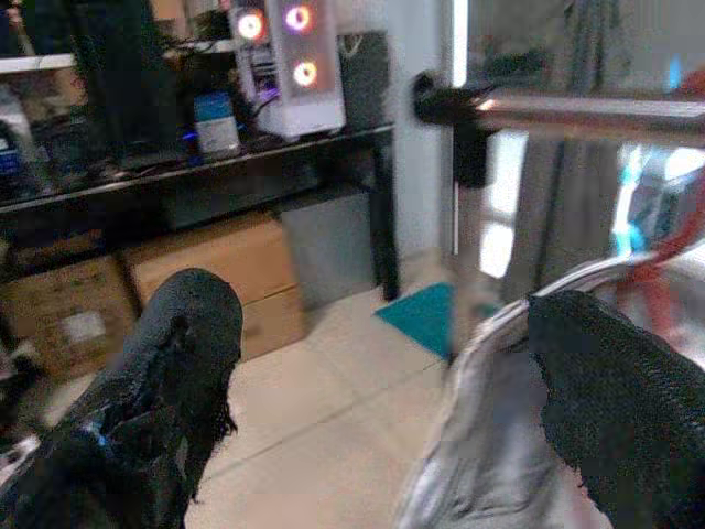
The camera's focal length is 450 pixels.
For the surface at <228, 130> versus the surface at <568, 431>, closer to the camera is the surface at <568, 431>.
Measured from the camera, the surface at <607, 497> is 7.6 cm away.
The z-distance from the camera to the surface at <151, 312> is 7.8 cm.
